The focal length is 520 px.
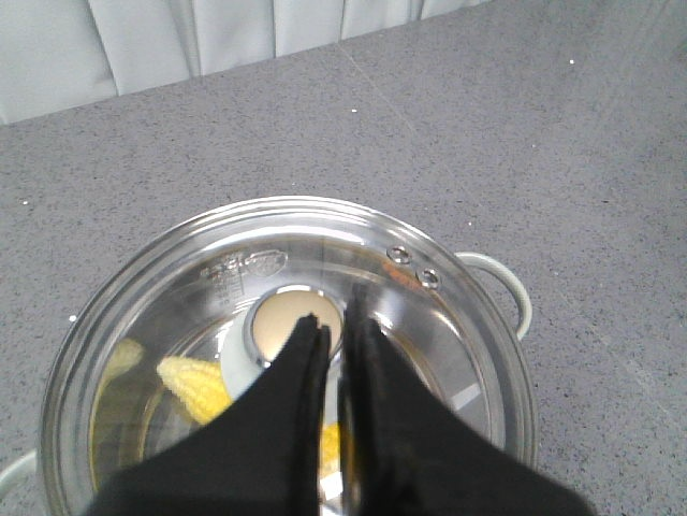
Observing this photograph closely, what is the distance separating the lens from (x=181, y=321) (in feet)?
1.100

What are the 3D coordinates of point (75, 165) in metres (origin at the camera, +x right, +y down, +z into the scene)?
(-0.268, -0.069, 0.529)

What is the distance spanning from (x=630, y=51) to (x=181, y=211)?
639 mm

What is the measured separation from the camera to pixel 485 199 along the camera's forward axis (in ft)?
1.779

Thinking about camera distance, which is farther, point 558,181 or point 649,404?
point 558,181

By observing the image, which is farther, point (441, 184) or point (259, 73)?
point (259, 73)

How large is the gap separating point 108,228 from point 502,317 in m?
0.361

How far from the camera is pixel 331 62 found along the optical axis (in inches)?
26.26

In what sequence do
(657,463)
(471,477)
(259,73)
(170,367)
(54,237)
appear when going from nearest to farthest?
(471,477), (170,367), (657,463), (54,237), (259,73)

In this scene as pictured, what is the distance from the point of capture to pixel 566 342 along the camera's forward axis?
447 mm

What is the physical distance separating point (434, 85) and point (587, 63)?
0.223 meters

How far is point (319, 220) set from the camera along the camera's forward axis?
13.05 inches

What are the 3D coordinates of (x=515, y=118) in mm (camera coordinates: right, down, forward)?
(203, -137, 626)

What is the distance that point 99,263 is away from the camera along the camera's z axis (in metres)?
0.460

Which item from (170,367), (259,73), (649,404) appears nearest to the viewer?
(170,367)

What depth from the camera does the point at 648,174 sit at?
22.93 inches

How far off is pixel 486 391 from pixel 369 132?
374mm

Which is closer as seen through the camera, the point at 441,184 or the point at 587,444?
the point at 587,444

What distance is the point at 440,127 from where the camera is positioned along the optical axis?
0.607 meters

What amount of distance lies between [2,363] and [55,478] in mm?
209

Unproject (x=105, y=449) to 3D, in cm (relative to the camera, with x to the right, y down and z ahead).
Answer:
(-12.0, 10.8, 26.7)

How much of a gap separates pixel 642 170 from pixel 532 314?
0.249 meters

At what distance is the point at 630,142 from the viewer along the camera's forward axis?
2.014 feet
